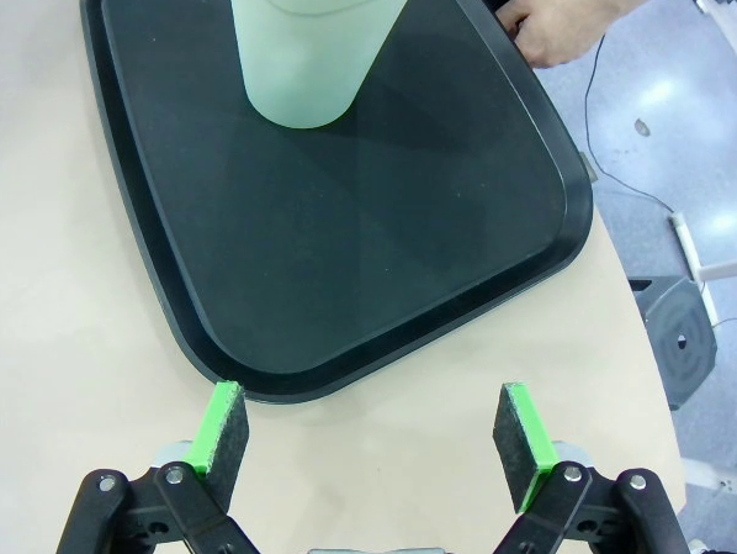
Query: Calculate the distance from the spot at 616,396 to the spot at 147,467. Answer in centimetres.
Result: Around 29.9 centimetres
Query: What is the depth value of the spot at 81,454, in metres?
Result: Around 0.196 metres
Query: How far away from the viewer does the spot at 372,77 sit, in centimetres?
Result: Around 26.3 centimetres
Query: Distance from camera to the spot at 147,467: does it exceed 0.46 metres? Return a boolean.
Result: False
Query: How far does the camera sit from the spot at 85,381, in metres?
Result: Around 0.203 metres
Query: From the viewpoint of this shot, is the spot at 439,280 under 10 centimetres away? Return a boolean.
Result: False
